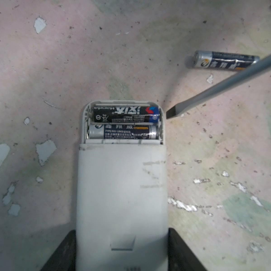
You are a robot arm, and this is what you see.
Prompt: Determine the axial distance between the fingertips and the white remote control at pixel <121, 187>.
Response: The approach depth from the fingertips to the white remote control at pixel <121, 187> is about 6 millimeters.

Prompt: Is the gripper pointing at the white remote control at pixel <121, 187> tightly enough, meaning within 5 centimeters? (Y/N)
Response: Y.

